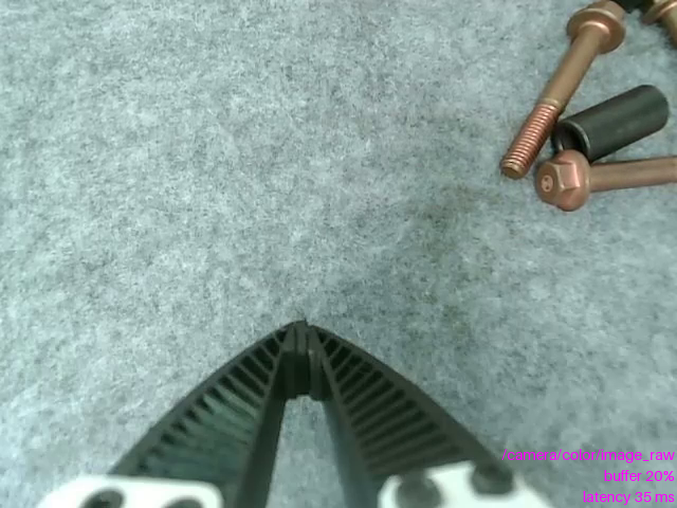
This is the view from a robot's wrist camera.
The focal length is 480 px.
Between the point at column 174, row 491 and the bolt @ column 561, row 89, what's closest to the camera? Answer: point at column 174, row 491
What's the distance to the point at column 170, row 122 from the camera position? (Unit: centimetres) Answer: 17.6
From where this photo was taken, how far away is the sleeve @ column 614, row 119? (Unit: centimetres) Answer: 16.2
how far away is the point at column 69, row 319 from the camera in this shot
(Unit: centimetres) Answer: 15.5
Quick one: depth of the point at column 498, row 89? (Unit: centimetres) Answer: 18.3
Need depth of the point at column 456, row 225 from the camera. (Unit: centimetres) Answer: 16.7
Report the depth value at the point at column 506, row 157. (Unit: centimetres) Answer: 17.0
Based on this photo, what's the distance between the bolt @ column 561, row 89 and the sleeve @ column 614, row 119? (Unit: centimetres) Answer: 2.2
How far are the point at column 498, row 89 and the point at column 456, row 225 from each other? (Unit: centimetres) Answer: 5.9
